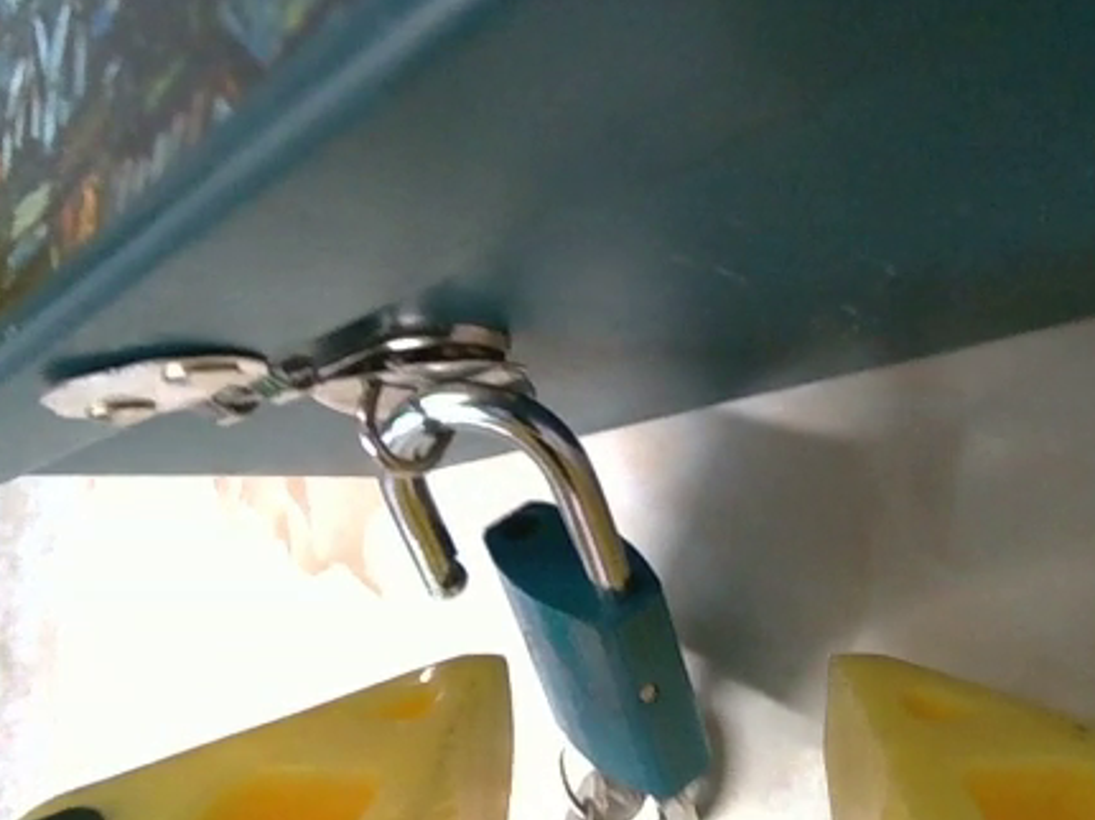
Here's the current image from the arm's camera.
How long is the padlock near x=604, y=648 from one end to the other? Approximately 3.2 cm.
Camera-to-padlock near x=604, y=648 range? Somewhere near 9.4 cm.
